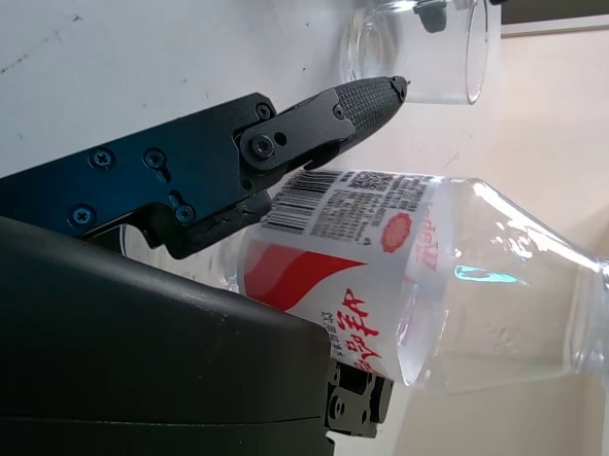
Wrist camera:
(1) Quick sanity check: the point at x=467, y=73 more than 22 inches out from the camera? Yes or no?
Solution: no
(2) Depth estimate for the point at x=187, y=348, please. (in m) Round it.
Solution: 0.06 meters
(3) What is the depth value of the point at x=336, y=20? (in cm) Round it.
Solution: 26 centimeters
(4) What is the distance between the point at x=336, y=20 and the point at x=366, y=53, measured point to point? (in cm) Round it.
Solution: 3 centimeters
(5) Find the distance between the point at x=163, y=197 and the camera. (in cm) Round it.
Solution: 8 centimeters
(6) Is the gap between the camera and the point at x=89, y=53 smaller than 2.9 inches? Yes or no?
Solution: no
